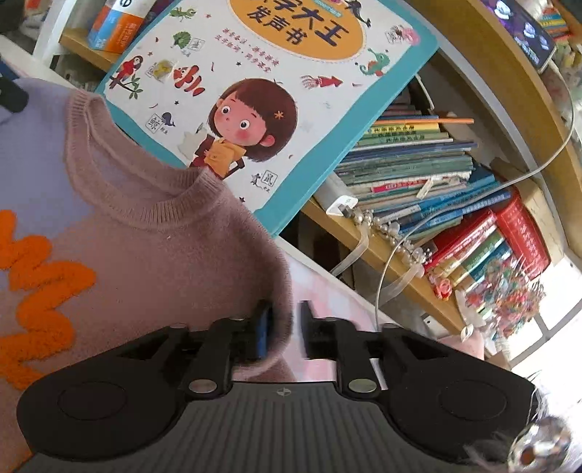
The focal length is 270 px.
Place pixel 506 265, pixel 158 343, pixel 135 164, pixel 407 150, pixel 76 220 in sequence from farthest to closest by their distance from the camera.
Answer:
pixel 506 265
pixel 407 150
pixel 135 164
pixel 76 220
pixel 158 343

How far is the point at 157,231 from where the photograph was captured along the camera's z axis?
0.439 feet

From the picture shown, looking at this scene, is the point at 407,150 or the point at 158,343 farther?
the point at 407,150

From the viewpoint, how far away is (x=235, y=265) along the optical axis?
0.138 meters

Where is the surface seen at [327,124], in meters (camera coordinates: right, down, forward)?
(0.039, -0.099, 0.213)

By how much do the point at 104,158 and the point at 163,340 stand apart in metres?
0.124

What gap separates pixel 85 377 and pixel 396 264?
307mm

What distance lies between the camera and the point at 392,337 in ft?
0.257

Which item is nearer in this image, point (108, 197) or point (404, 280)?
point (108, 197)

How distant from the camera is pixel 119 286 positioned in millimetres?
108

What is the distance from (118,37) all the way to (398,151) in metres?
0.378

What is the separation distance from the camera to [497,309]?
32.9cm

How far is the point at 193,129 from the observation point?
0.691ft

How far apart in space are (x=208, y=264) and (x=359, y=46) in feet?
0.745

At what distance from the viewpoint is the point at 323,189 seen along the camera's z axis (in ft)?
0.865

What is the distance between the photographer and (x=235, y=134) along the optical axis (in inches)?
8.38

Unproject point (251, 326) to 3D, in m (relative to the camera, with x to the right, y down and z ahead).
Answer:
(-0.011, 0.030, 0.095)
